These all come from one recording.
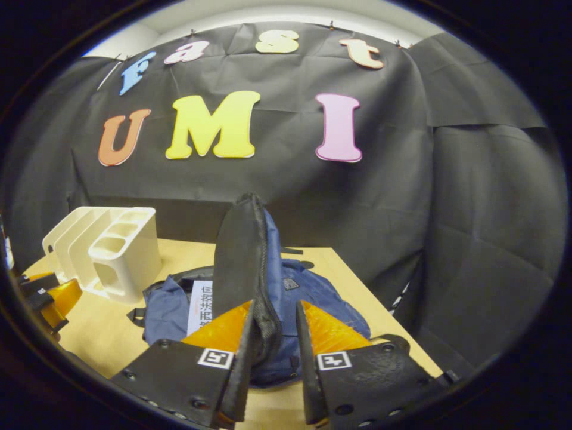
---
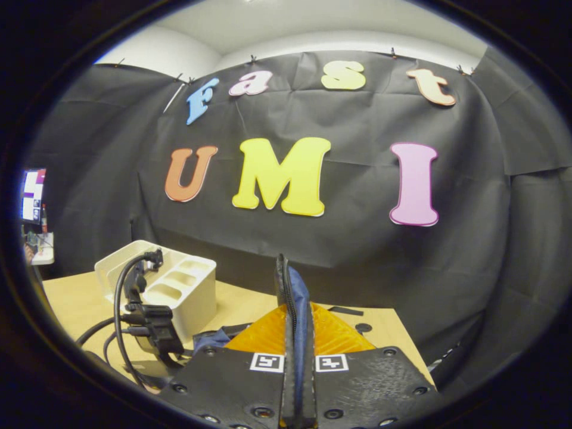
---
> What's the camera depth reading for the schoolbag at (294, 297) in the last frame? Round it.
0.13 metres
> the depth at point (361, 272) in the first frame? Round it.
0.74 metres
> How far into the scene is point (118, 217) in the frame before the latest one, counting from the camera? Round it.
0.38 metres
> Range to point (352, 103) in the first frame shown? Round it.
0.58 metres
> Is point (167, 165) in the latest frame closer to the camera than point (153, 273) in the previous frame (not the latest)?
no
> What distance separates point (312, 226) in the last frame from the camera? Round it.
0.62 metres
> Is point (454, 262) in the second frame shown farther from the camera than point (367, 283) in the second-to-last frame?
no
